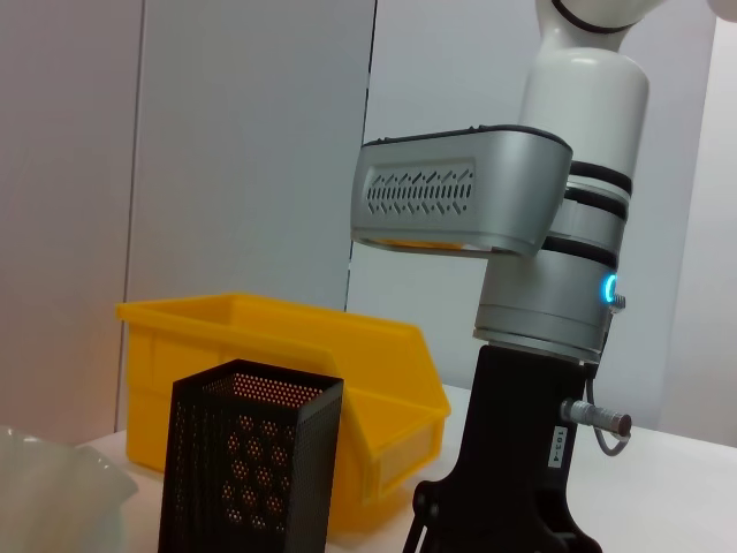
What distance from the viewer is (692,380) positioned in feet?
7.967

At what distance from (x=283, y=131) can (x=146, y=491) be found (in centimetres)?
41.3

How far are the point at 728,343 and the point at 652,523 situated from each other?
209.4cm

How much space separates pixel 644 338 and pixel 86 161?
625 mm

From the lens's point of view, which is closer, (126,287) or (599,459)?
(126,287)

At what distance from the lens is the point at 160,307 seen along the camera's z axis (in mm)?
543

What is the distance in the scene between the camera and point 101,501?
36.6cm

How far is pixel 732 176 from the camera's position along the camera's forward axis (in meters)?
2.303

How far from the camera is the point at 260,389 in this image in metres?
0.429

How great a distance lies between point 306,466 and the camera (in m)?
0.368

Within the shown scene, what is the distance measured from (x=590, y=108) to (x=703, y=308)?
233.6cm

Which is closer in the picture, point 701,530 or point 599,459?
point 701,530

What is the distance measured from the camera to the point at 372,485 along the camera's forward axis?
17.22 inches

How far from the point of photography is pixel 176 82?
602 millimetres

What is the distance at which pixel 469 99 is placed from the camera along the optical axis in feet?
2.876

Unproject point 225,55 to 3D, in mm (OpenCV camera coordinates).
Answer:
(-125, -208, 655)

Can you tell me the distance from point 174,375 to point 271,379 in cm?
10.9

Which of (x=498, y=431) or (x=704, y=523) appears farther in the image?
(x=704, y=523)

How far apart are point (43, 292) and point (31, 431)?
0.104 m

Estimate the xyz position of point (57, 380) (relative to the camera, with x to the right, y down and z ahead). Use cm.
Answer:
(-22.9, 7.6, 53.4)

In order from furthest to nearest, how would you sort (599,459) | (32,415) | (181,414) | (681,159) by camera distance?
(681,159)
(599,459)
(32,415)
(181,414)

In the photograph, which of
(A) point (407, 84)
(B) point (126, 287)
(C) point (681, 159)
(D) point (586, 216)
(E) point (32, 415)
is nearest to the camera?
(D) point (586, 216)

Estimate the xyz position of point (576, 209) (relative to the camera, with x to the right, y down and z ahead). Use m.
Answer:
(0.091, -0.030, 0.296)
